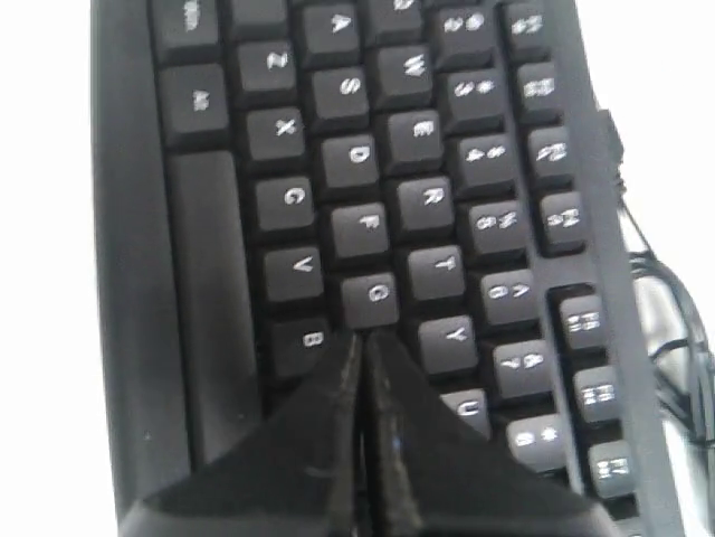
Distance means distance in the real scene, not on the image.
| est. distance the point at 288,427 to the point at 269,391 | 3 in |
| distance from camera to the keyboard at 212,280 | 6 in |
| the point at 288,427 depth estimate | 3 in |
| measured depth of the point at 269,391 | 6 in |
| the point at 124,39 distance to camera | 6 in |
